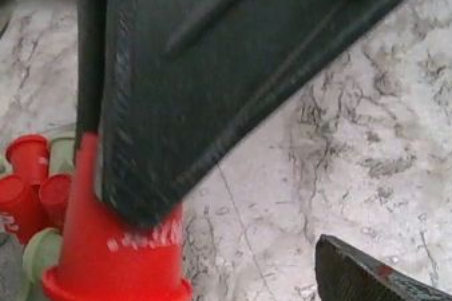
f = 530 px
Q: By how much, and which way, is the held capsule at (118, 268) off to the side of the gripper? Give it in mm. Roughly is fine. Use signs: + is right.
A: -5
